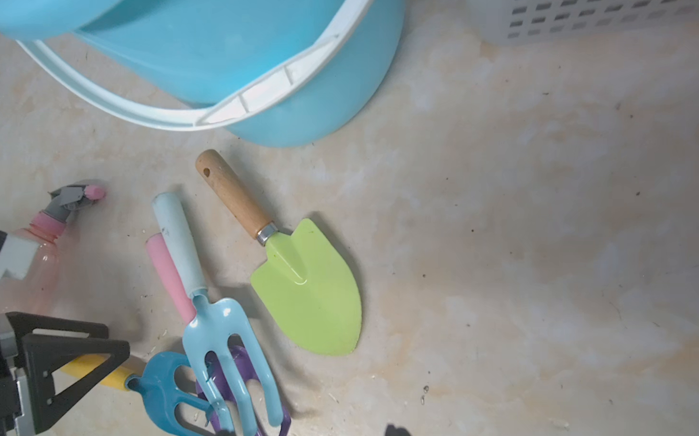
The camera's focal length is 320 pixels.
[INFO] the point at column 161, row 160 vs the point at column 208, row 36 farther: the point at column 161, row 160
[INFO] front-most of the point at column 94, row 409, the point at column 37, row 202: the point at column 94, row 409
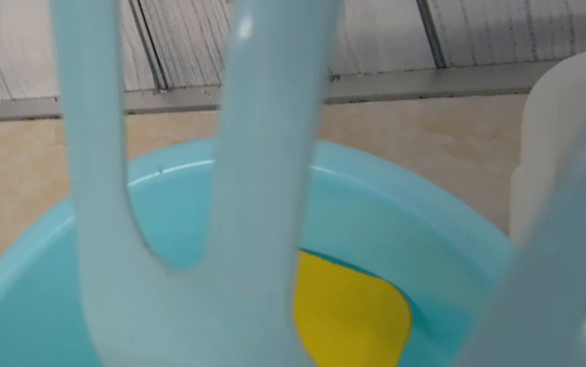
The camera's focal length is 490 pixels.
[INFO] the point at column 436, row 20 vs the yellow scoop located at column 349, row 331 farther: the point at column 436, row 20
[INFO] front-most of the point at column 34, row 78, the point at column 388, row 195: the point at column 388, row 195
